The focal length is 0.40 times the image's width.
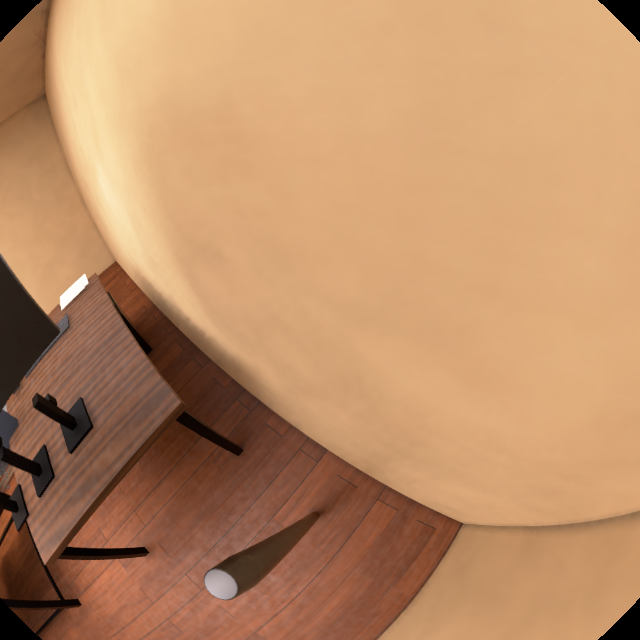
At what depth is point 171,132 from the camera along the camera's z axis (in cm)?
28.3

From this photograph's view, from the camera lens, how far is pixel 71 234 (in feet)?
6.837

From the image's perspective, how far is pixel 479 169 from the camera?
12.9 centimetres

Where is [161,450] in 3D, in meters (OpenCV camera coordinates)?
(-1.029, 0.847, 1.285)

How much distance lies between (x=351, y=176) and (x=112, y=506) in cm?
213.4

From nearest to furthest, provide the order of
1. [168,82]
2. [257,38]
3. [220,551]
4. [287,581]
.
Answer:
1. [257,38]
2. [168,82]
3. [287,581]
4. [220,551]

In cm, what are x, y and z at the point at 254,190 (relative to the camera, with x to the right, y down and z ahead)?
(-8.1, -16.0, 28.0)

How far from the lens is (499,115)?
0.093 metres

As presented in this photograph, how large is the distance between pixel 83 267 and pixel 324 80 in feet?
13.314

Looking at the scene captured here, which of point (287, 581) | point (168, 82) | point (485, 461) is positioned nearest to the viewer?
point (168, 82)

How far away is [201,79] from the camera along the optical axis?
0.604ft

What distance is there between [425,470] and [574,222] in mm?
720

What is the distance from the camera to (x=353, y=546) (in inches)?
36.84

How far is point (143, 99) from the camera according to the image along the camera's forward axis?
0.252 meters

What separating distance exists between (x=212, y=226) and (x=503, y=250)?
42.9 cm

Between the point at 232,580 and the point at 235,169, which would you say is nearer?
the point at 232,580

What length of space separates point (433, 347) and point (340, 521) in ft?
4.147

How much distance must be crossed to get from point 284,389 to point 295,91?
2.768 ft

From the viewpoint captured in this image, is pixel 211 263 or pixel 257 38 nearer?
pixel 257 38

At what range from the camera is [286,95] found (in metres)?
0.165

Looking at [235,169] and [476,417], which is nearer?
[235,169]

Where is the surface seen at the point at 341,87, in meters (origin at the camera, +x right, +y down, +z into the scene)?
(0.016, -0.178, 0.138)

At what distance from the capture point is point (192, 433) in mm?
1373
